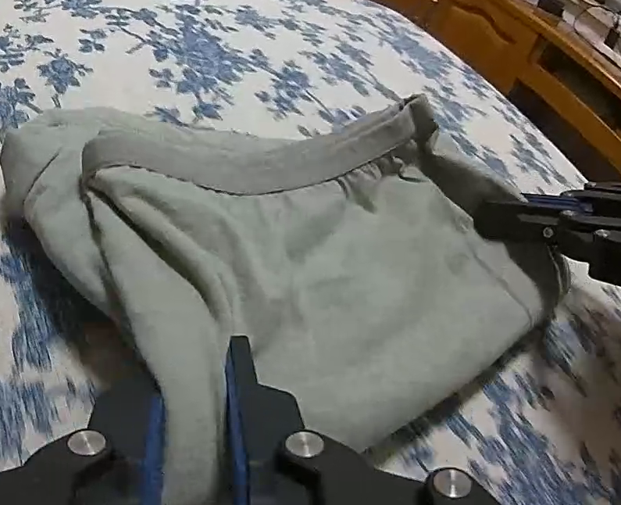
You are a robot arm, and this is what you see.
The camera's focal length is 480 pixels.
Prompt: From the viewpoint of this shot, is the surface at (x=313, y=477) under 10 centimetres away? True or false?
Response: True.

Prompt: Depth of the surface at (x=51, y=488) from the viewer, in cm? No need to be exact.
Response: 6 centimetres.

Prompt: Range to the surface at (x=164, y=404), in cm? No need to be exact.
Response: 9 centimetres.

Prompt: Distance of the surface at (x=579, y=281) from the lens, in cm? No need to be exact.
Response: 25 centimetres.

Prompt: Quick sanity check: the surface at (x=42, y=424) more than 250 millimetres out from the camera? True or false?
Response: False.

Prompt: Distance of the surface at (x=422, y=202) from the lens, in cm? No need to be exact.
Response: 21 centimetres.

